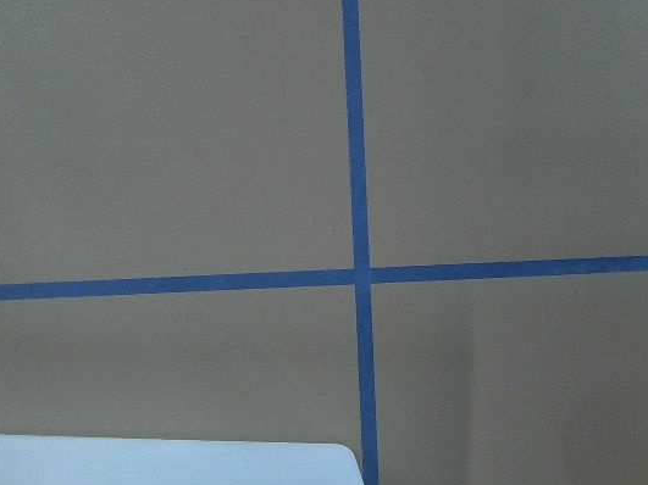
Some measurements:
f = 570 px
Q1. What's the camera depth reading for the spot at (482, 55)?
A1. 34.8 centimeters

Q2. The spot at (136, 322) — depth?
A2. 35.7 centimeters

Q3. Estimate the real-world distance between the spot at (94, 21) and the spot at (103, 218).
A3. 12.2 centimeters

